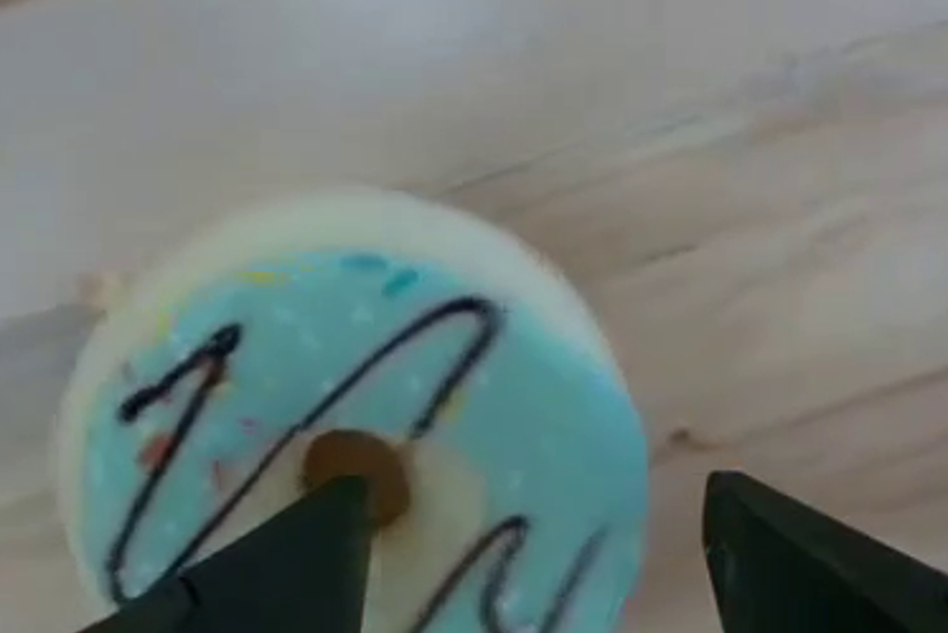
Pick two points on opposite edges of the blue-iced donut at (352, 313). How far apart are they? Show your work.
Real span ≈ 8.0 cm
Opposite edges: (123, 303), (616, 613)
Apparent span = sqrt((616 - 123)^2 + (613 - 303)^2) = 582 px
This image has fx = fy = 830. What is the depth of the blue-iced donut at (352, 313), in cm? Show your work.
Distance = focal length * real span / apparent span = 830 * 8.0 / 582 = 11.4 cm
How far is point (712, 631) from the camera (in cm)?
14.8
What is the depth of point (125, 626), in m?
0.065
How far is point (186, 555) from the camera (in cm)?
11.2
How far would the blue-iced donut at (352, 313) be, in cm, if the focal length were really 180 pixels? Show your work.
Distance = focal length * real span / apparent span = 180 * 8.0 / 582 = 2.5 cm
